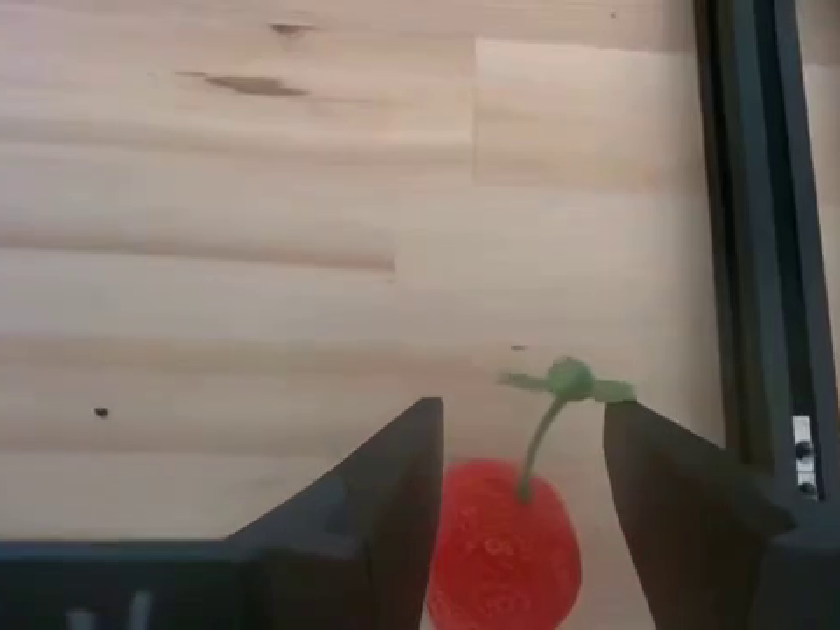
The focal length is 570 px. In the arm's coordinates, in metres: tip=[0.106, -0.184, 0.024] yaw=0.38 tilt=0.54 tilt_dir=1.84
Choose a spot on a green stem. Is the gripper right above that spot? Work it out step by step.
Green stem: pixel (559, 401)
Going straight down, the gripper lands at: (506, 416)
Error right in the picture ~ 0.014 m
Error up in the picture ~ 0.004 m
Picture right, in the arm's axes = (cos(yaw), sin(yaw)) = (cos(0.38), sin(0.38)) = (0.929, 0.371)
Picture up, in the arm's axes = (-sin(yaw), cos(yaw)) = (-0.371, 0.929)
Move = error right * picture right + error up * picture up = 0.014 * (0.929, 0.371) + 0.004 * (-0.371, 0.929) = (0.012, 0.009) m
New position = tip + move = (0.106, -0.184) + (0.012, 0.009) = (0.118, -0.175) m
Length of the move = sqrt(0.012**2 + 0.009**2) = 0.015 m
Lined up (within 0.02 m)? 0.015 < 0.02, so yes
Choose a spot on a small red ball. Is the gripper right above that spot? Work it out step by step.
Small red ball: pixel (504, 583)
Going straight down, the gripper lands at: (506, 416)
Error right in the picture ~ -0.003 m
Error up in the picture ~ -0.037 m
Picture right, in the arm's axes = (cos(yaw), sin(yaw)) = (cos(0.38), sin(0.38)) = (0.929, 0.371)
Picture up, in the arm's axes = (-sin(yaw), cos(yaw)) = (-0.371, 0.929)
Move = error right * picture right + error up * picture up = -0.003 * (0.929, 0.371) + (-0.037) * (-0.371, 0.929) = (0.011, -0.035) m
New position = tip + move = (0.106, -0.184) + (0.011, -0.035) = (0.117, -0.219) m
Length of the move = sqrt(0.011**2 + (-0.035)**2) = 0.037 m
Lined up (within 0.02 m)? 0.037 >= 0.02, so no
